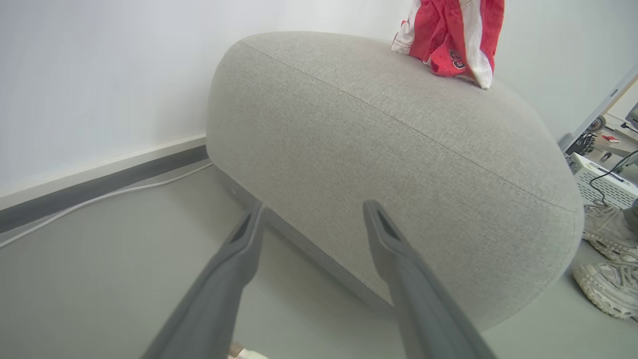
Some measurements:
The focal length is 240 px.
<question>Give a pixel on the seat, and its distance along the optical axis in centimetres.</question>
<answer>(389, 150), 27 centimetres</answer>
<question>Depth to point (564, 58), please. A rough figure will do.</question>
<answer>Close to 103 centimetres.</answer>
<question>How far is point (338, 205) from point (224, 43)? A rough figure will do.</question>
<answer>Straight line: 45 centimetres.</answer>
